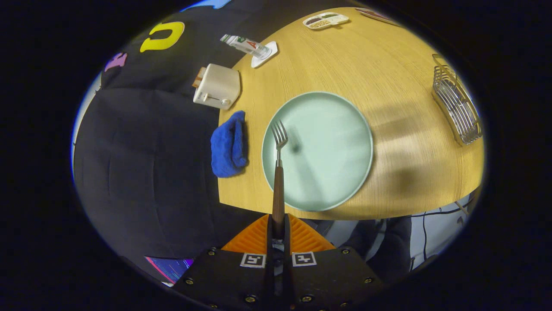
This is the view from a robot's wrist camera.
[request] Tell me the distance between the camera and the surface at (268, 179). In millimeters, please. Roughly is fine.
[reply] 260 mm
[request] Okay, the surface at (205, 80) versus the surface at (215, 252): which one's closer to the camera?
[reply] The surface at (215, 252)
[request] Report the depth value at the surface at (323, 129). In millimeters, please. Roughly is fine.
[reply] 205 mm
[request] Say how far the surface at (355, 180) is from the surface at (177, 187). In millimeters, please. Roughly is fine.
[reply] 711 mm
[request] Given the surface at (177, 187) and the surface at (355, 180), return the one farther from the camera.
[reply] The surface at (177, 187)
